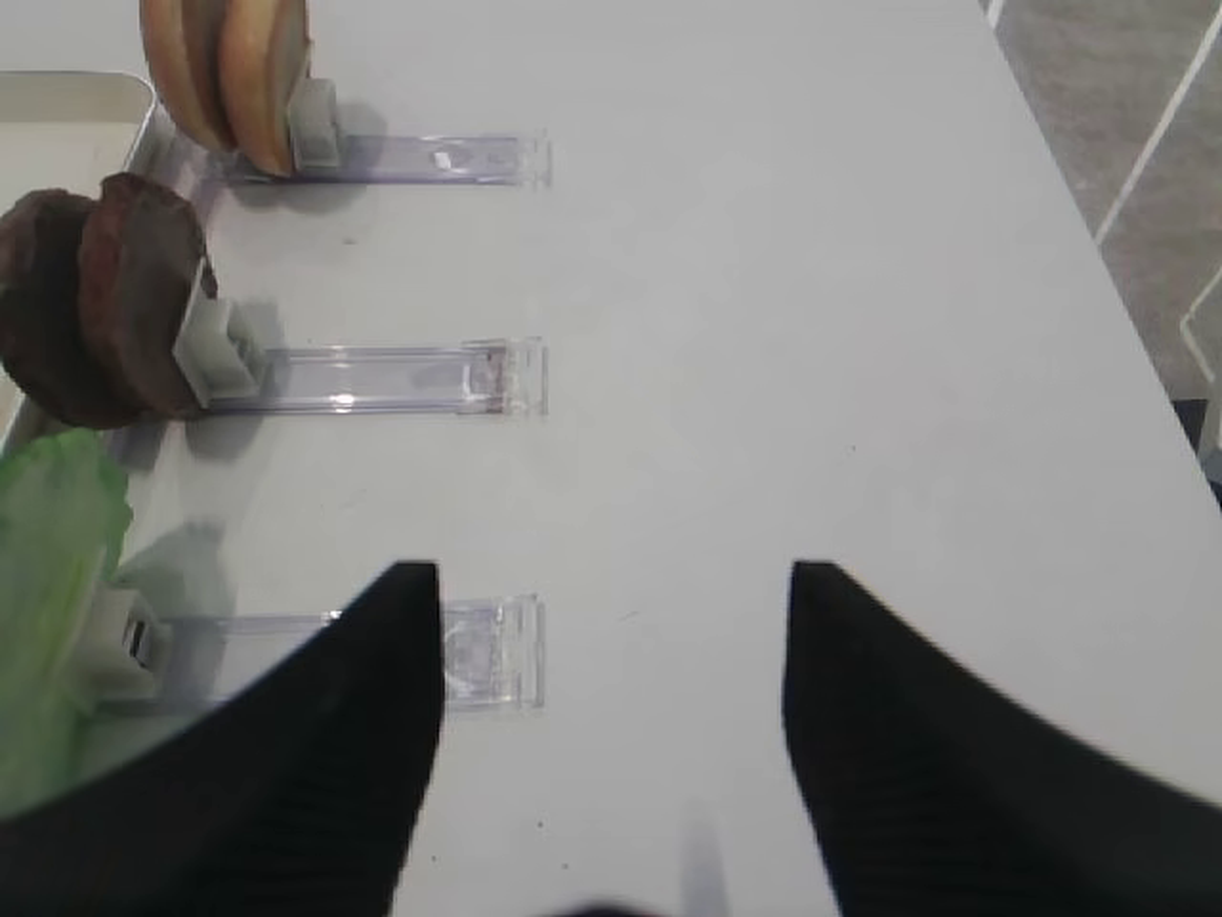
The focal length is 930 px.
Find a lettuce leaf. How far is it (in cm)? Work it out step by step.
Position in the image: (46, 591)
Edge pixels: (65, 432), (65, 784)
Span in the image = 784 - 432 = 352 px
Physical span ≈ 11.0 cm
Distance = focal length · physical span / span in the image = 930 · 11.0 / 352 = 29.1 cm
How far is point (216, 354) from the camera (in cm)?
36.9
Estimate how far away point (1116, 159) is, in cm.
162.2
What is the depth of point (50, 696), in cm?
27.3
